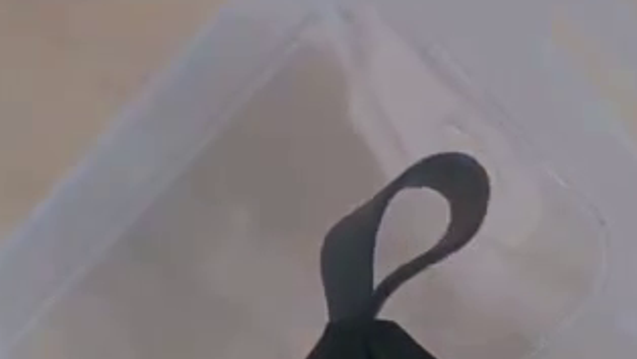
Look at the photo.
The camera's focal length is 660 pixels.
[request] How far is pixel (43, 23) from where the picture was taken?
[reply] I'd estimate 183 mm.
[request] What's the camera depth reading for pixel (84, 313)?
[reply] Approximately 197 mm.
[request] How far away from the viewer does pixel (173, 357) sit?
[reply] Roughly 200 mm.
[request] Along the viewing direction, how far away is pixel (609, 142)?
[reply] The depth is 193 mm.
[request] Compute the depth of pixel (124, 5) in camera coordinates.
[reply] Estimated at 183 mm.
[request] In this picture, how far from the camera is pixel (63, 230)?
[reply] Roughly 193 mm.
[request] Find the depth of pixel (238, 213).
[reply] The depth is 193 mm.
